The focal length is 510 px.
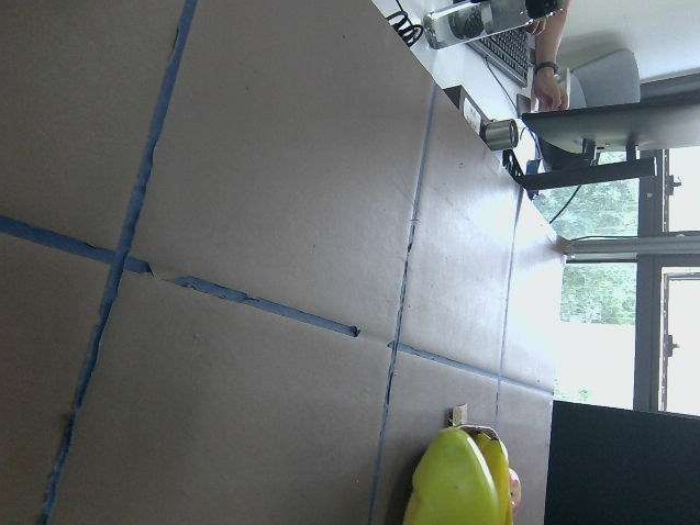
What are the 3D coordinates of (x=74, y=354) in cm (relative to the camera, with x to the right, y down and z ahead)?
(-18.2, 6.1, 33.8)

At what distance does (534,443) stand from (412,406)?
1.955 feet

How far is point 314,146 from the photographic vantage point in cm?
54.0

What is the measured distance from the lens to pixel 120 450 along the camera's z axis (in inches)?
14.26

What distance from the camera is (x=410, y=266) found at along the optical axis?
2.308ft

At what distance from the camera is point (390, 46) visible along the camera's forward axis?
2.179 feet

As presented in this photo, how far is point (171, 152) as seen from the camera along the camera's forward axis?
1.310 feet

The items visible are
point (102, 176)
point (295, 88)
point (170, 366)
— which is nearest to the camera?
point (102, 176)

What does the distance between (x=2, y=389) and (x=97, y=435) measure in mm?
71

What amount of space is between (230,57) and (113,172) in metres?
0.158

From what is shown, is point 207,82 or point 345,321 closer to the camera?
point 207,82

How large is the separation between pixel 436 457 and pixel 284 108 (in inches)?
18.62

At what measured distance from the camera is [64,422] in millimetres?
331

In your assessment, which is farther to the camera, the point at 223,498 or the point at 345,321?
the point at 345,321

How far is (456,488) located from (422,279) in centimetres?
27.6

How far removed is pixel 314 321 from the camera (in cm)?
53.8

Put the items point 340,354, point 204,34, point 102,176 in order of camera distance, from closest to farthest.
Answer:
1. point 102,176
2. point 204,34
3. point 340,354

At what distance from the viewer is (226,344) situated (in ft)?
1.449

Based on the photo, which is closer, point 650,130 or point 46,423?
point 46,423

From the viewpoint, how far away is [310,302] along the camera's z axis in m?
0.531

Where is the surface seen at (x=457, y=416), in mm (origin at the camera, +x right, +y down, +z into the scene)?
(171, 245, 810)

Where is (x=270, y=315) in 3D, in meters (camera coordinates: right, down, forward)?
(-0.075, 0.051, 0.485)

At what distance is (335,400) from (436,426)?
261mm
